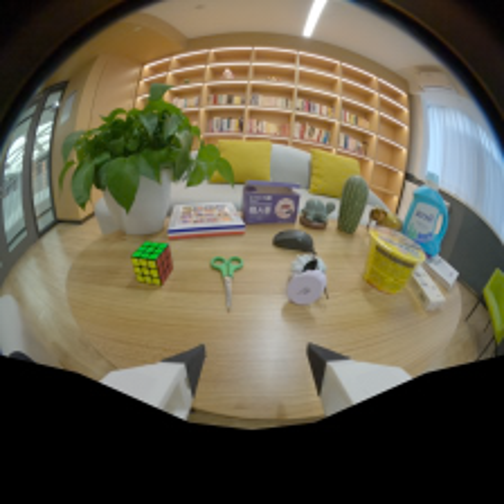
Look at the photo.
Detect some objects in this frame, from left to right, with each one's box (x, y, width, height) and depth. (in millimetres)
- potted green plant: [58, 83, 176, 151]; 395 mm
- rubik's cube: [130, 241, 43, 45]; 284 mm
- book: [166, 202, 79, 36]; 498 mm
- green scissors: [209, 256, 34, 57]; 356 mm
- yellow pillow: [209, 140, 63, 44]; 1213 mm
- purple box: [243, 180, 56, 45]; 523 mm
- black computer mouse: [272, 230, 43, 22]; 435 mm
- white round device: [288, 270, 38, 34]; 275 mm
- green cactus: [302, 198, 33, 25]; 554 mm
- yellow pillow: [310, 148, 50, 50]; 1221 mm
- green cactus: [338, 176, 31, 58]; 504 mm
- yellow plastic tub: [364, 227, 61, 68]; 282 mm

